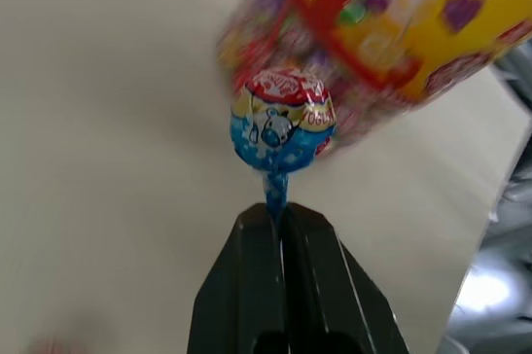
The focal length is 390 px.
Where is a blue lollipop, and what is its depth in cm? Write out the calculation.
Position in the image: (283, 120)
Opposite edges: (232, 104), (312, 159)
Apparent size = √((312 - 232)² + (159 - 104)²) = 97 px
True size ≈ 2.5 cm
Depth = focal length · true size / apparent size = 390 · 2.5 / 97 = 10.1 cm
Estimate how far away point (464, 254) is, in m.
0.316
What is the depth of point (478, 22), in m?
0.167
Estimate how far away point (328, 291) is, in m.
0.065
